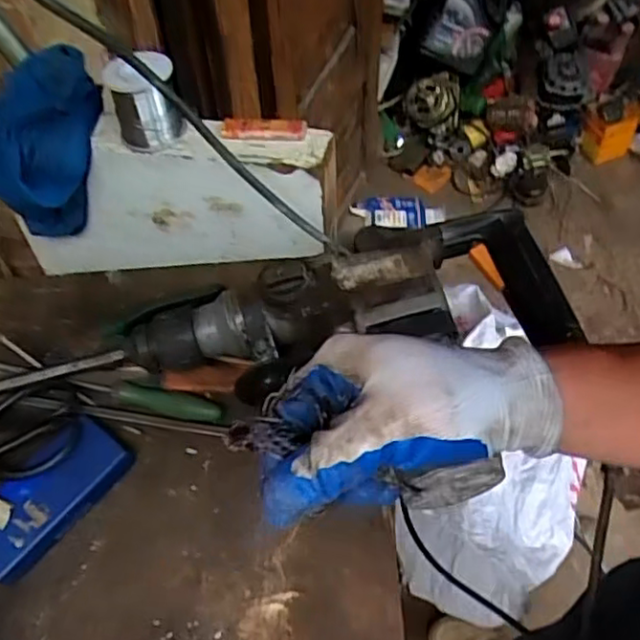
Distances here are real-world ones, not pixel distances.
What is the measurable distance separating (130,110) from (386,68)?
2.198ft

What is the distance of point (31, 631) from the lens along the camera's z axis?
0.477m

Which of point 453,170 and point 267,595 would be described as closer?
point 267,595

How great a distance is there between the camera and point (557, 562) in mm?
861

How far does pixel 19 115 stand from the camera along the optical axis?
556mm

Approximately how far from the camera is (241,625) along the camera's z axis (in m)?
0.486

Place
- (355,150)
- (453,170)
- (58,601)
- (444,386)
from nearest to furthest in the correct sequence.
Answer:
(444,386), (58,601), (355,150), (453,170)

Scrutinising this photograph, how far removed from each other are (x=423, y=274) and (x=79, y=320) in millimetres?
314

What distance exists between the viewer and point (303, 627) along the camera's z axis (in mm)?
484

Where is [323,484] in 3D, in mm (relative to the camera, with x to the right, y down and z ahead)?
(2, 73, 289)

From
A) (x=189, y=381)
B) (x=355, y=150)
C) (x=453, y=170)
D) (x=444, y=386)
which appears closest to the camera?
(x=444, y=386)

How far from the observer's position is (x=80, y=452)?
0.526 metres

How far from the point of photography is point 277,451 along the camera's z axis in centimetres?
30.5

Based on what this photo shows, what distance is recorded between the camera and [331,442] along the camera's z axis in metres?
0.292

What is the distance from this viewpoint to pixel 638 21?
110.9 centimetres

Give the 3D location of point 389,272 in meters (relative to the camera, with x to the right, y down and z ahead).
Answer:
(0.058, -0.040, 0.550)

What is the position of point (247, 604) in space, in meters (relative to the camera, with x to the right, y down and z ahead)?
(-0.056, 0.217, 0.495)

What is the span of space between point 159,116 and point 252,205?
0.111 m

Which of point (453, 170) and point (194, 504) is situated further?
point (453, 170)

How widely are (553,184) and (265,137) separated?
0.879 metres

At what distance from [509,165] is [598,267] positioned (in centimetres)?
26.1

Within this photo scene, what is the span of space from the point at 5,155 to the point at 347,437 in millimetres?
438
